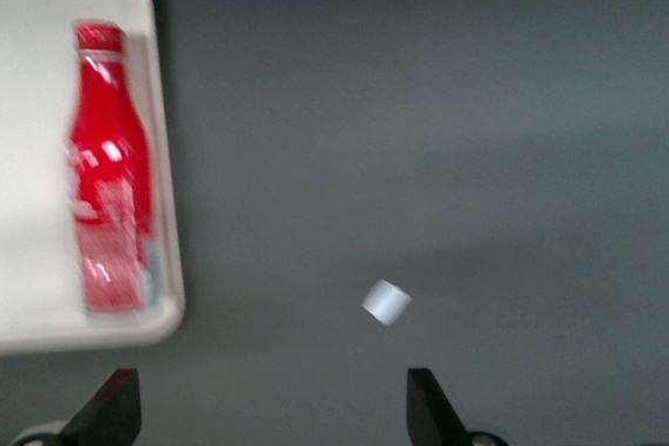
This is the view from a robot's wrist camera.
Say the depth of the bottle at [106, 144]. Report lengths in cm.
28.3
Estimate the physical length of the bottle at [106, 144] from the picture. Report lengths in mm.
186
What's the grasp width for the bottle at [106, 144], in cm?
4.8
